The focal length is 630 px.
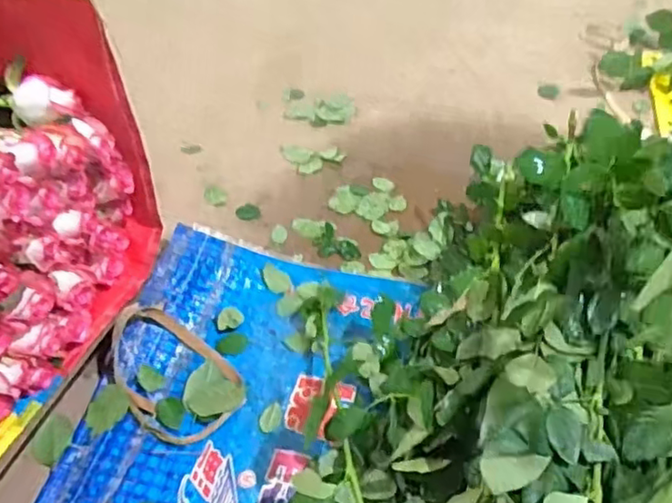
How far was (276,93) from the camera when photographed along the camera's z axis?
117.2 cm

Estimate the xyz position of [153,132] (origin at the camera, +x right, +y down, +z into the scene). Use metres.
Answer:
(-0.317, -0.207, 1.103)

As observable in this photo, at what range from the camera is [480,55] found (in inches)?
48.18

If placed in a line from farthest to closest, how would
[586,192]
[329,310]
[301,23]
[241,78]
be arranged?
1. [301,23]
2. [241,78]
3. [329,310]
4. [586,192]

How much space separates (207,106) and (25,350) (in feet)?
2.15

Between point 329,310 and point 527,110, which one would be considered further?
point 527,110

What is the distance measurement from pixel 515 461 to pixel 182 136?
2.671 feet

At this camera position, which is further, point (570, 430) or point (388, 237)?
point (388, 237)

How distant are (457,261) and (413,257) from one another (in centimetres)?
9.9

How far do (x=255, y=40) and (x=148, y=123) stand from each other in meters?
0.33

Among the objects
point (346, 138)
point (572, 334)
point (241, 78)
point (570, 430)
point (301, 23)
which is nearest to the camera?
point (570, 430)

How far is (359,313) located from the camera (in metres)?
0.81

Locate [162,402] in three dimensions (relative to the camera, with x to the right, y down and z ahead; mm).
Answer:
(-197, 172, 724)

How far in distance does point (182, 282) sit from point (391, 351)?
0.28 meters

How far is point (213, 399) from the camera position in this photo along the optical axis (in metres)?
0.73

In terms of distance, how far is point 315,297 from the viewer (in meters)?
0.80

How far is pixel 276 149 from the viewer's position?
41.89 inches

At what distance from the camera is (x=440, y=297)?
0.76m

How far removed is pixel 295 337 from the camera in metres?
0.77

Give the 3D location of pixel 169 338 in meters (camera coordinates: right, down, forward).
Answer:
(-0.203, 0.106, 0.778)

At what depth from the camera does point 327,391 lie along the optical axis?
65.0 centimetres

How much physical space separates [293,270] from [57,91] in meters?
0.36
